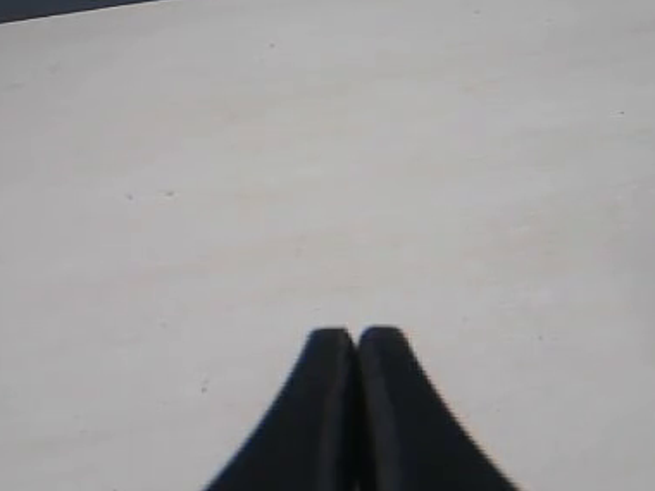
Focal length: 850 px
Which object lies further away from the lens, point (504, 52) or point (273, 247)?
Point (504, 52)
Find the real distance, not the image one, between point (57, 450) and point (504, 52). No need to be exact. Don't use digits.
Fourteen inches
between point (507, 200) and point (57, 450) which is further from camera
Point (507, 200)
